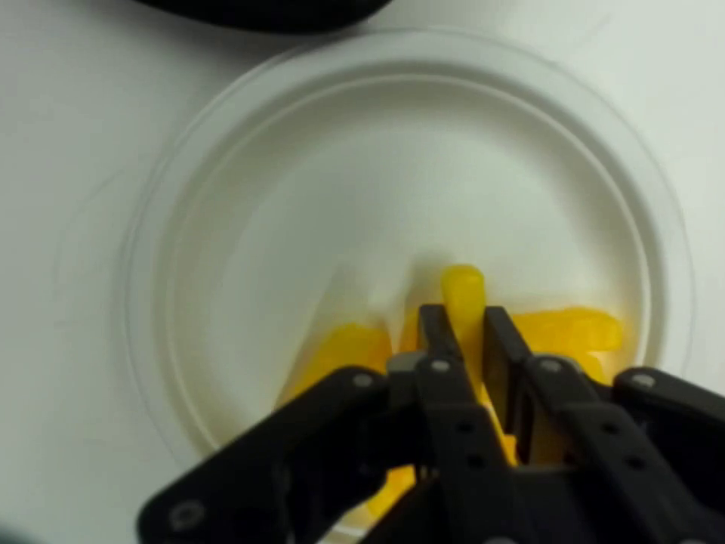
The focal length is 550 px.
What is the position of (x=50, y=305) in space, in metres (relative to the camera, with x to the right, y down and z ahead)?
(-0.107, 0.011, 0.189)

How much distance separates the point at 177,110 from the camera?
0.17 metres

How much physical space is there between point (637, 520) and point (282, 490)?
0.05m

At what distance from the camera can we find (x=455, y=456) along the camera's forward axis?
0.09 meters

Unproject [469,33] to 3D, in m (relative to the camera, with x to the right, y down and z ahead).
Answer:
(0.032, -0.071, 0.166)

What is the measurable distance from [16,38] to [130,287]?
8.3cm

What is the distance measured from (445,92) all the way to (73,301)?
0.14 metres

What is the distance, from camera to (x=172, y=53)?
17.0cm

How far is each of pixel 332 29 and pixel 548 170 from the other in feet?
0.26

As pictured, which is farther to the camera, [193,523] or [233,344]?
[233,344]

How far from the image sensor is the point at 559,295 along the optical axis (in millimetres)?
185

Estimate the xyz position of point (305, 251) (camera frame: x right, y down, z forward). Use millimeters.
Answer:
(-19, -7, 183)

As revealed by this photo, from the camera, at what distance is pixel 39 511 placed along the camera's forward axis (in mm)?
207

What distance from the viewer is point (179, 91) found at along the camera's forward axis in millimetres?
173

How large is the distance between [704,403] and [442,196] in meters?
0.09

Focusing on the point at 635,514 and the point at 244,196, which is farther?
the point at 244,196

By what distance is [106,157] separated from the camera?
0.18 m

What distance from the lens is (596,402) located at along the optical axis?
0.353 ft

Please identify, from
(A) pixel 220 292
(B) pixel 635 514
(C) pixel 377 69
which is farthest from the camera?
(A) pixel 220 292

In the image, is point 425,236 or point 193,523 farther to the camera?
point 425,236

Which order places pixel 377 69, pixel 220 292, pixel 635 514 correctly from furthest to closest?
pixel 220 292, pixel 377 69, pixel 635 514

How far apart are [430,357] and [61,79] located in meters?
0.14

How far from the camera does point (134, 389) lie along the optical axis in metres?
0.20
